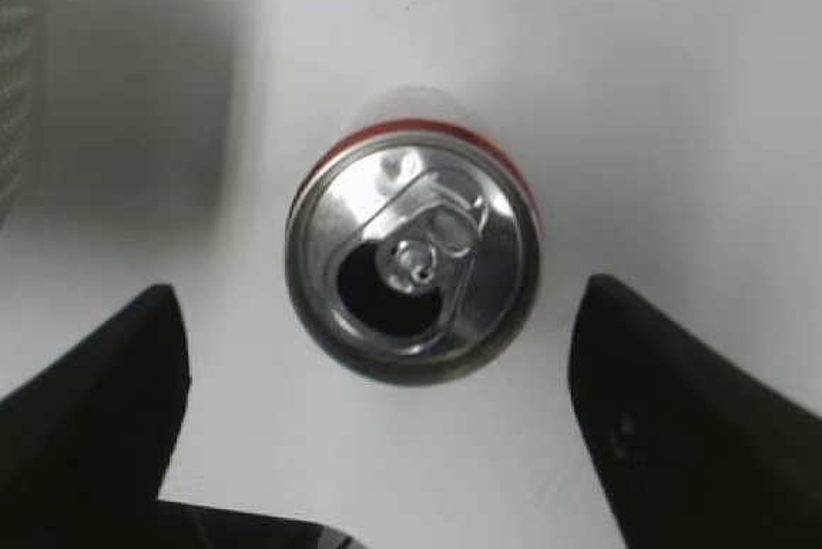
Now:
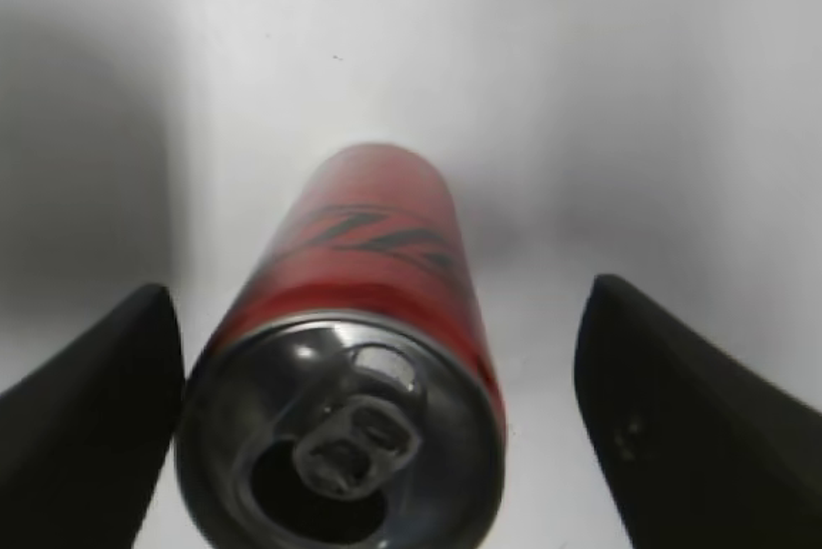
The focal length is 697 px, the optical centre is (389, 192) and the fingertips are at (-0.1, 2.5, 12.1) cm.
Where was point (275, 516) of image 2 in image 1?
[353, 310]
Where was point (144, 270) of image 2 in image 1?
[196, 181]
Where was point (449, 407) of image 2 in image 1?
[504, 224]
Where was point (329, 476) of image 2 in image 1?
[402, 272]
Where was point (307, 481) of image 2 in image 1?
[383, 276]
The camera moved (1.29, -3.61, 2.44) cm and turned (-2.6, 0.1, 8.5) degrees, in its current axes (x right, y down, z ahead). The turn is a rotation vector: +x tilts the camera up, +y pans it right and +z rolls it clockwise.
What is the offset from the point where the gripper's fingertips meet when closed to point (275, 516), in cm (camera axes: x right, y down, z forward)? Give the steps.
In image 1: (353, 310)
Lens distortion: small
With the camera's turn undone = (353, 310) rotated by (2.6, -0.1, -8.5) degrees = (367, 282)
Shift in y = 282 - 516 = -234 px
Pixels from centre = 282 - 192 = 90 px
Depth = (focal length * move down - pixels from centre * move ahead) / shift = (697 * (-3.61) - 90 * 2.44) / (-234) = (-2516.17 - 219.6) / (-234) = -2735.77 / (-234) = 11.7 cm
Right of the camera = (x - centre x) * depth / focal length = (275 - 389) * 11.7 / 697 = -1.9 cm
Down from the camera = (y - centre y) * depth / focal length = (516 - 192) * 11.7 / 697 = 5.4 cm
Offset = (right, down, depth) - fingertips = (-1.9, 5.4, 11.7) - (-0.1, 2.5, 12.1) = (-1.8, 2.9, -0.4) cm
Between the fingers? no
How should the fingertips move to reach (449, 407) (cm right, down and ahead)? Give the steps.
In image 1: (504, 224)
Lens distortion: small
With the camera's turn undone = (504, 224) rotated by (2.6, -0.1, -8.5) degrees = (504, 175)
Shift in y = 175 - 407 = -232 px
Pixels from centre = 175 - 192 = -17 px
Depth = (focal length * move down - pixels from centre * move ahead) / shift = (697 * (-3.61) - (-17) * 2.44) / (-232) = (-2516.17 - (-41.48)) / (-232) = -2474.69 / (-232) = 10.7 cm
Right of the camera = (x - centre x) * depth / focal length = (449 - 389) * 10.7 / 697 = 0.9 cm
Down from the camera = (y - centre y) * depth / focal length = (407 - 192) * 10.7 / 697 = 3.3 cm
Offset = (right, down, depth) - fingertips = (0.9, 3.3, 10.7) - (-0.1, 2.5, 12.1) = (1.0, 0.8, -1.4) cm
Between the fingers? yes
